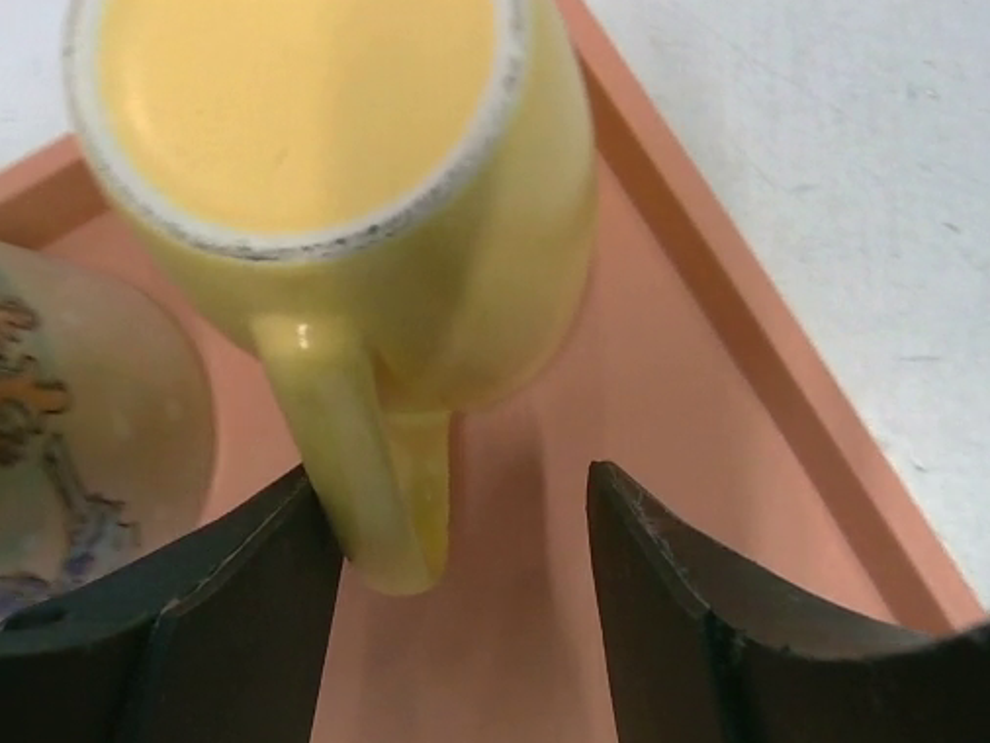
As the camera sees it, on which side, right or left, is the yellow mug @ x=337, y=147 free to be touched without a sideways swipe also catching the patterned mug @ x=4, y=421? right
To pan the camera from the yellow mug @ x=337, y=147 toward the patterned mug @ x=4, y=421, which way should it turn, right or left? left
